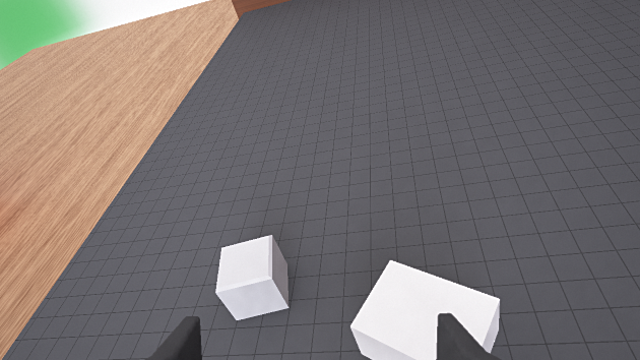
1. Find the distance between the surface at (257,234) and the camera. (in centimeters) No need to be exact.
23 centimeters.
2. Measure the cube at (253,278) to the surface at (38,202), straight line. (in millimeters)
2246 millimeters.
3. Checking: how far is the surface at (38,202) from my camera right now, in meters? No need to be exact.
1.95 meters.
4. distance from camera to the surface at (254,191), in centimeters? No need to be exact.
27 centimeters.
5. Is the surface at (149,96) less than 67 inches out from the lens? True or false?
False.
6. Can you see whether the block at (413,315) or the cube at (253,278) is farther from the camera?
The cube.
